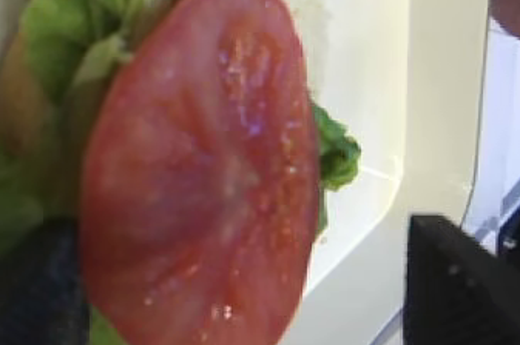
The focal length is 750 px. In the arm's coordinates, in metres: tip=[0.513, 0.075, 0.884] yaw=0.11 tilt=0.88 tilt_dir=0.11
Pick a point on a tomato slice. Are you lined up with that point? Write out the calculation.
Tomato slice: pixel (201, 188)
Spot straight below the gripper: (215, 253)
Gap right in the picture ~ -0.001 m
Gap up in the picture ~ 0.012 m
Picture right, in the arm's axes = (cos(yaw), sin(yaw)) = (cos(0.11), sin(0.11)) = (0.994, 0.110)
Picture up, in the arm's axes = (-sin(yaw), cos(yaw)) = (-0.110, 0.994)
Move = gap right * picture right + gap up * picture up = -0.001 * (0.994, 0.110) + 0.012 * (-0.110, 0.994) = (-0.002, 0.012) m
Goal = tip + move = (0.513, 0.075) + (-0.002, 0.012) = (0.511, 0.087) m
Length of the move = sqrt((-0.002)**2 + 0.012**2) = 0.012 m
Lined up (within 0.02 m)? 0.012 < 0.02, so yes
